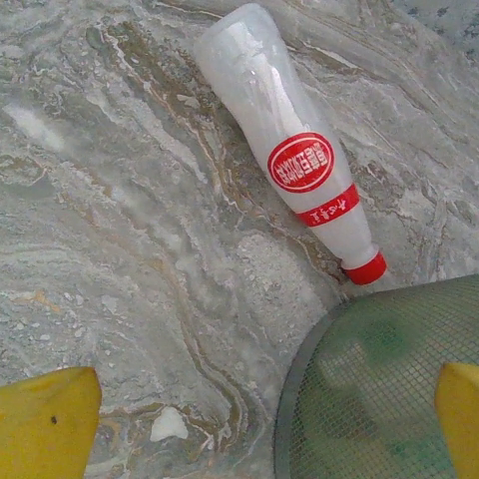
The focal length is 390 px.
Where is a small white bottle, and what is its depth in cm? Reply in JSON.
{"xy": [242, 60], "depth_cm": 23.0}
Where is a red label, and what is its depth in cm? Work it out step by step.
Position in the image: (300, 162)
Endpoints: (272, 177), (331, 148)
Span in the image = √((331 - 272)² + (177 - 148)²) = 66 px
Physical span ≈ 4.2 cm
Distance from the camera = focal length · physical span / span in the image = 390 · 4.2 / 66 = 24.8 cm
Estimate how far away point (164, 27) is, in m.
0.266
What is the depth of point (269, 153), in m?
0.250
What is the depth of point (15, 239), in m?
0.196
